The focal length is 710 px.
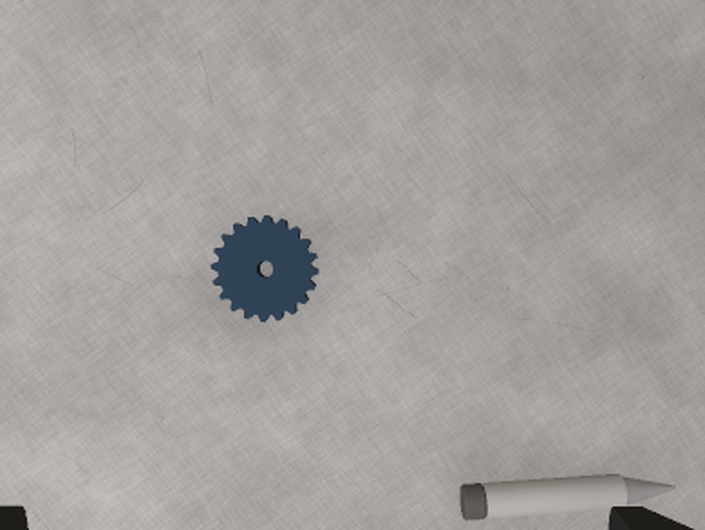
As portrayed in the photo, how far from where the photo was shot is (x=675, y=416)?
0.353 metres

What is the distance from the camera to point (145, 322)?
0.346m

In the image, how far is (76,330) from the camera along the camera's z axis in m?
0.345

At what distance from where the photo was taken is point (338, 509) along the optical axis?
349mm

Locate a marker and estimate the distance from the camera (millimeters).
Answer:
(554, 496), 334 millimeters

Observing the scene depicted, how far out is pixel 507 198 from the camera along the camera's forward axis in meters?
0.349

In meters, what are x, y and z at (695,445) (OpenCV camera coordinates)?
(0.178, 0.094, 0.353)

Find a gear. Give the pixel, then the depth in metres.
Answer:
[248, 274], 0.331 metres

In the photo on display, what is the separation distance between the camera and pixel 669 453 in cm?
35.3

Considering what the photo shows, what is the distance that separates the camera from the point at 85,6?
13.53 inches

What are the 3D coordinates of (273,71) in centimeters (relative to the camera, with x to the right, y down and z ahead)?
(-3.7, -9.0, 34.6)

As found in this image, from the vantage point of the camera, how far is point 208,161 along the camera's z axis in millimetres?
346
